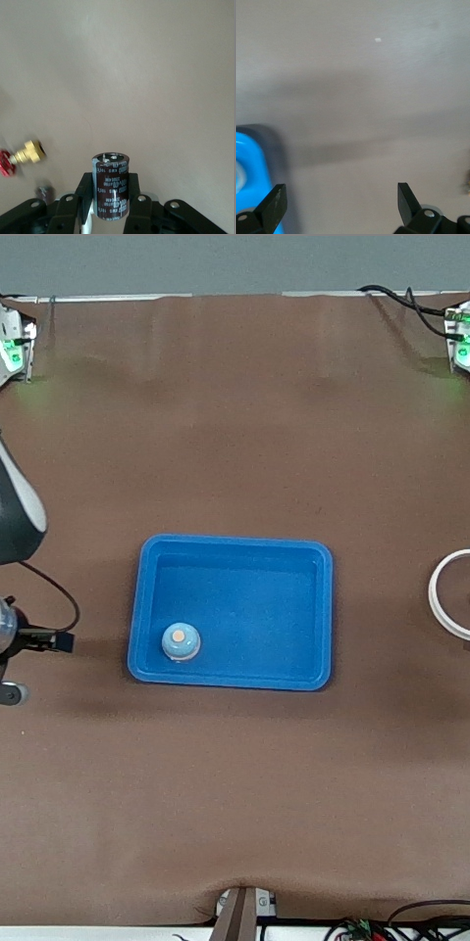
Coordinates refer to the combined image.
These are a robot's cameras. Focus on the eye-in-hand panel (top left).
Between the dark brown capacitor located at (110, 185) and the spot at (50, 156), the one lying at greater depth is the spot at (50, 156).
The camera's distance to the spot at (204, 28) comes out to 32.8 cm.
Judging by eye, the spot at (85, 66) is 35.0 cm from the camera.
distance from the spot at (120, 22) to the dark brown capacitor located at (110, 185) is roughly 30.0 cm
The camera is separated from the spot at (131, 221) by 8.8 cm.
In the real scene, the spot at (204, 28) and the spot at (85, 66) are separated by 22.2 cm, point to point.
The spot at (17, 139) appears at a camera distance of 36.7 cm.
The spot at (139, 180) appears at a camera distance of 34.8 cm.
